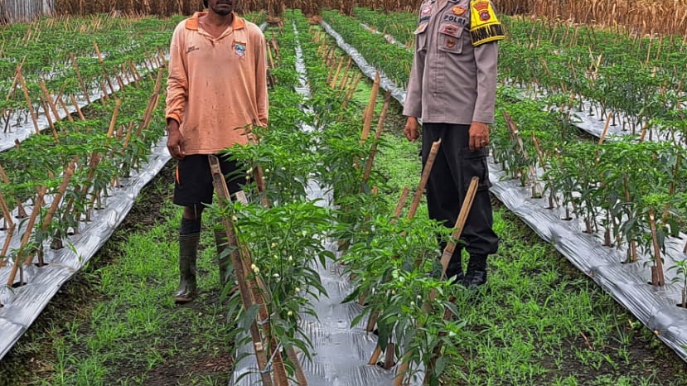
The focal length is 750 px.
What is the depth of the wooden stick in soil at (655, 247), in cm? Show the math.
Opposite edges: (652, 210), (654, 285)
Actual span ≈ 36.6 cm
Span in the image = √((654 - 652)² + (285 - 210)²) = 75 px
Distance from the camera = focal length · actual span / span in the image = 750 · 36.6 / 75 = 366.0 cm
